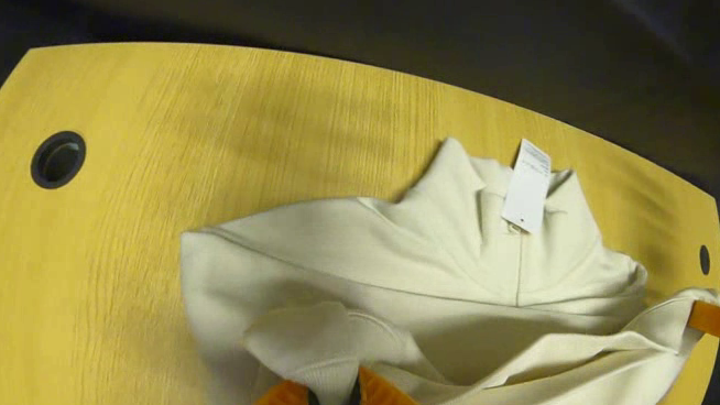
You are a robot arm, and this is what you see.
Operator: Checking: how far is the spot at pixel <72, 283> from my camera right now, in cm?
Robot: 19.1 cm
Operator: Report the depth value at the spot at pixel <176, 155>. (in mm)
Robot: 246 mm
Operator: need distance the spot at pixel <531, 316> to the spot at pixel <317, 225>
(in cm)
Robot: 18.8 cm
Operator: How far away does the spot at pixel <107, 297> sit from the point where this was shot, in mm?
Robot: 196 mm
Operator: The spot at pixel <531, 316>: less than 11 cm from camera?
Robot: Nope
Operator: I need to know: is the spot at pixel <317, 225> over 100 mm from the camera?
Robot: Yep
